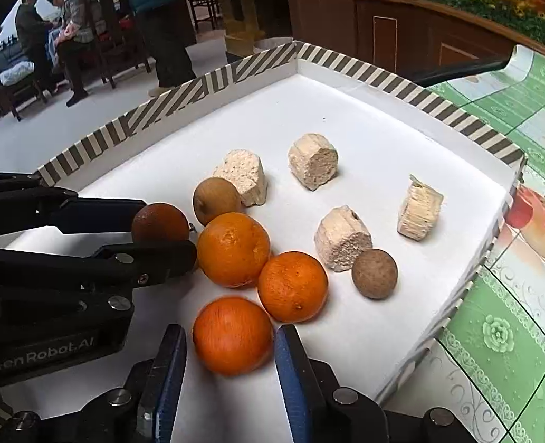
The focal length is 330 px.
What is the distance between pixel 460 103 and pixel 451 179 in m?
0.16

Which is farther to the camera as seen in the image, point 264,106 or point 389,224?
point 264,106

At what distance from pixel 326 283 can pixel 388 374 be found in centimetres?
4.9

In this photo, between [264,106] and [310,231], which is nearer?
[310,231]

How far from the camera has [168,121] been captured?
9.03 inches

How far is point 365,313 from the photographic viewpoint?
0.468ft

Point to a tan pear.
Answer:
(216, 201)

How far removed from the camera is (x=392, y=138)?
0.755ft

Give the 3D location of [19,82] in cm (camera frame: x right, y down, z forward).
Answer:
(-252.2, -155.2, 238.0)

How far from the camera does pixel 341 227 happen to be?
14.8cm

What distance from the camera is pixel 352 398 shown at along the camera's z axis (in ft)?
0.25

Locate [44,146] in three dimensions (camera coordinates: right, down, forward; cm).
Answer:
(-167.5, -61.3, 195.2)

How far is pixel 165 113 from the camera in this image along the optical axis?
222 millimetres

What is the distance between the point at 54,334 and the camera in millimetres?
63

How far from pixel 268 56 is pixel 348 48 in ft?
4.04

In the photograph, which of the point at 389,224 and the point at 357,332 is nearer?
the point at 357,332

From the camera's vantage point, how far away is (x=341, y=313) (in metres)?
0.14

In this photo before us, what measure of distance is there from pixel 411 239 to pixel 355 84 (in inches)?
6.02

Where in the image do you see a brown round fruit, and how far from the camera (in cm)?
(374, 274), 13.9 cm

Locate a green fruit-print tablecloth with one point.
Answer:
[539, 327]
